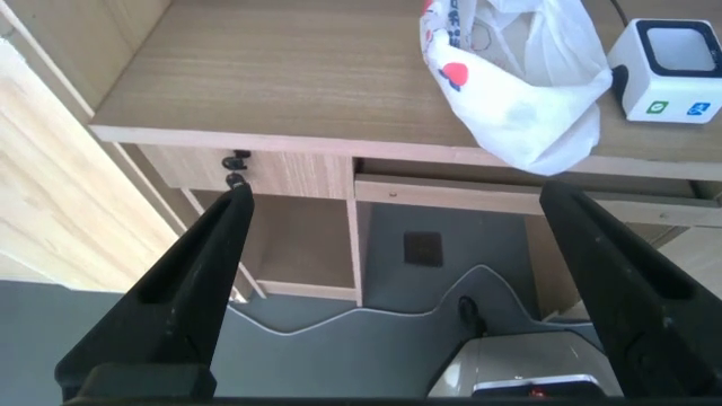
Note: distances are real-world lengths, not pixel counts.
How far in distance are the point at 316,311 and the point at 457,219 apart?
0.521 m

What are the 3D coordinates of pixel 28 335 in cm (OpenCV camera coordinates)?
(-91.3, 34.3, 102.4)

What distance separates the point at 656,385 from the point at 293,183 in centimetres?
48.7

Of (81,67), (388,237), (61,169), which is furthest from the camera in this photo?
(388,237)

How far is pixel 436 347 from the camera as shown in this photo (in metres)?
0.986

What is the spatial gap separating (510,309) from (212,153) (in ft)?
2.901

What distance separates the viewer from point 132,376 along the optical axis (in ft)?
0.217

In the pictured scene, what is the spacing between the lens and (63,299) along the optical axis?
108.0cm

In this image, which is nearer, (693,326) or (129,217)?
(693,326)

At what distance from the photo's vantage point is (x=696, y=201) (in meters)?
0.505

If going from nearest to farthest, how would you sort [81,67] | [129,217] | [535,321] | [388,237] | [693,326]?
[693,326], [81,67], [129,217], [535,321], [388,237]

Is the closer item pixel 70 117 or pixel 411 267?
pixel 70 117

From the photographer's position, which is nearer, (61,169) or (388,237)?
(61,169)

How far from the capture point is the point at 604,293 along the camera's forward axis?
97 mm

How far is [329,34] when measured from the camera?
1.784ft

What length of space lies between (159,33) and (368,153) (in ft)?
1.241

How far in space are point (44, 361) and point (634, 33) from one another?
1417 millimetres

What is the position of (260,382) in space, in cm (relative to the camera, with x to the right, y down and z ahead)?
(-25.6, 43.9, 94.8)

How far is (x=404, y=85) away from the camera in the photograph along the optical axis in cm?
48.0

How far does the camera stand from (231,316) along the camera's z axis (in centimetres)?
105.1

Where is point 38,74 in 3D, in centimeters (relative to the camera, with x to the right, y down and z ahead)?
(-34.1, -14.4, 39.3)

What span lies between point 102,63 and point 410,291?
2.842ft

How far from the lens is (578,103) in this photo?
38.7 cm
